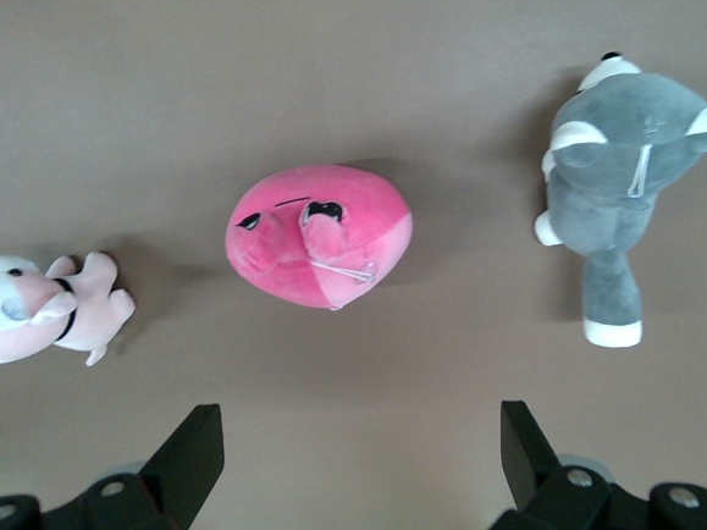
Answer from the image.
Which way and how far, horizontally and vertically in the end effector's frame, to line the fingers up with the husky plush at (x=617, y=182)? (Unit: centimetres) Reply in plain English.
The in-plane displacement from the gripper axis to the husky plush at (x=617, y=182) amounts to 19.6 cm right and 8.0 cm up.
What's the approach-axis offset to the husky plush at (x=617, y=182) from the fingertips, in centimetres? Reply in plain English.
For the fingertips to be even with the husky plush at (x=617, y=182), the arm must advance 23.1 cm.
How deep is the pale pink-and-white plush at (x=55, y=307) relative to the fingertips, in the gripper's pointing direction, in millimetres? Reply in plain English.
Counting only the direction the gripper points, the pale pink-and-white plush at (x=55, y=307) is ahead of the jaw tips by 304 mm.
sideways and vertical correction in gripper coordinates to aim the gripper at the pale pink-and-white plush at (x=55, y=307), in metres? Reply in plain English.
In the gripper frame, pointing the fingers straight at the pale pink-and-white plush at (x=55, y=307) calls for a shift of 0.324 m left and 0.044 m down.
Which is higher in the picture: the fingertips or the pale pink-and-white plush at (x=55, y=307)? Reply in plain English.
The pale pink-and-white plush at (x=55, y=307) is higher in the picture.
